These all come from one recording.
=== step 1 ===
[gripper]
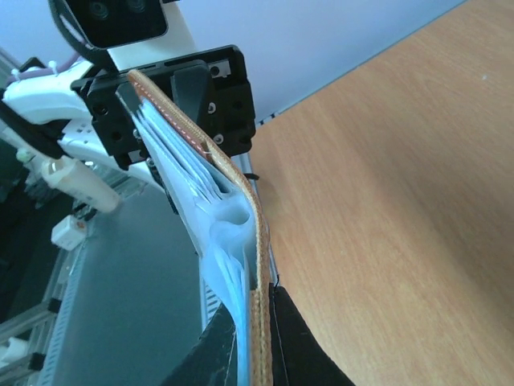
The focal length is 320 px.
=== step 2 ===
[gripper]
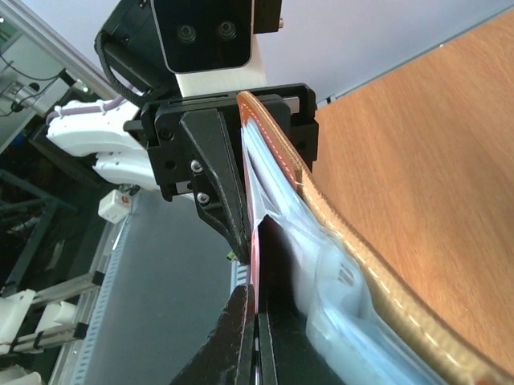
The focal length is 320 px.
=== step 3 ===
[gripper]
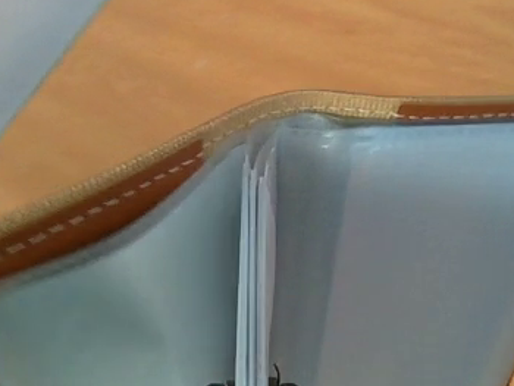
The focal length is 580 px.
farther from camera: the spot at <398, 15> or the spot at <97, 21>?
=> The spot at <97, 21>.
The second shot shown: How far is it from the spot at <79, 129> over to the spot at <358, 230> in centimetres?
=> 37 centimeters.
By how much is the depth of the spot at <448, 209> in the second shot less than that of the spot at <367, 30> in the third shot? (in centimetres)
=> 15 centimeters.
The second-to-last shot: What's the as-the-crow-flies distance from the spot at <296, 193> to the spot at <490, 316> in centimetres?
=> 32 centimeters.
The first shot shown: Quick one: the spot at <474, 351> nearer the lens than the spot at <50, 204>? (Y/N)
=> Y.
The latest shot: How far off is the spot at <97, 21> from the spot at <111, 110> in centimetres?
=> 15 centimeters.
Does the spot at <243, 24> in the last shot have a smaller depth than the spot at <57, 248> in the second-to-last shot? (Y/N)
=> Y.
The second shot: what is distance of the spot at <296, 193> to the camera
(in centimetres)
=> 8 centimeters.
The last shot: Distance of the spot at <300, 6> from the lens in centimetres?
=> 56 centimeters.
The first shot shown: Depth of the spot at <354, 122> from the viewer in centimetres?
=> 55 centimeters.
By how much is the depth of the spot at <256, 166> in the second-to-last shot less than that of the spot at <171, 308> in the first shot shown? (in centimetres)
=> 42 centimeters.
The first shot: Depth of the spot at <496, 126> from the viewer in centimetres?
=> 41 centimeters.
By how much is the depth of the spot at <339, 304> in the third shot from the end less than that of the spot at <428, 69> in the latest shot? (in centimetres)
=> 8 centimeters.
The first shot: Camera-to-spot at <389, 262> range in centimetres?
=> 38 centimeters.
